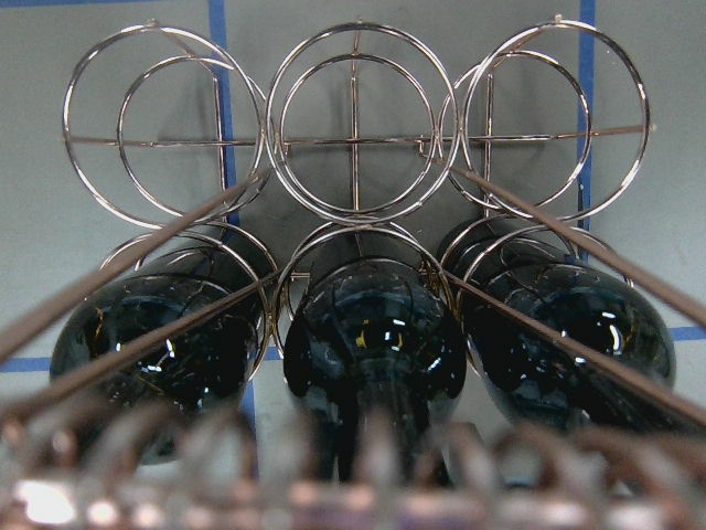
Looking at the surface at (x=408, y=400) and the surface at (x=641, y=55), the one further back is the surface at (x=641, y=55).
From the viewpoint of this photo, the basket at (x=355, y=140) is 333 mm away.
The distance between the lens and the surface at (x=88, y=140) is 328 mm.
Measured in 3D, the distance from the basket at (x=355, y=140) to the surface at (x=457, y=220) is 86 mm.
The surface at (x=19, y=88) lies at roughly 324 mm from the camera.
distance from the surface at (x=641, y=55) to the surface at (x=118, y=247) is roughly 368 mm
The surface at (x=457, y=220) sits 344 mm from the camera.
The camera is separated from the surface at (x=118, y=247) by 340 mm.
